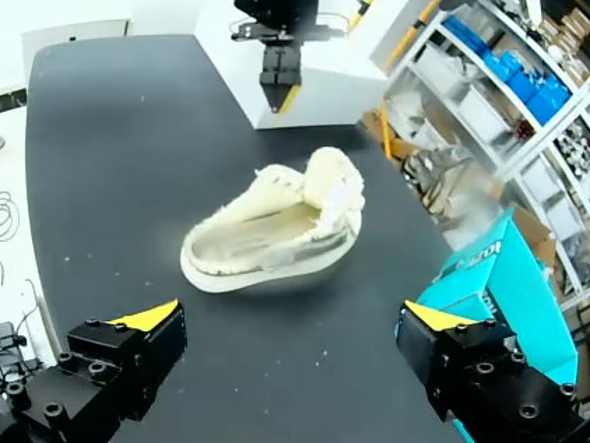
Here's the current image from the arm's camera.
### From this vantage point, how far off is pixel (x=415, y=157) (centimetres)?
182.1 centimetres

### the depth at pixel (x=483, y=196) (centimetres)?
174.8 centimetres

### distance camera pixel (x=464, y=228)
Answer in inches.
67.9 inches

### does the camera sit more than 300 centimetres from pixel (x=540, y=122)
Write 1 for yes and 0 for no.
0

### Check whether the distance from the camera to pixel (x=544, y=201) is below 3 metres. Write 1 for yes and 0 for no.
1

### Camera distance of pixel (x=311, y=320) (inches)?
14.1 inches

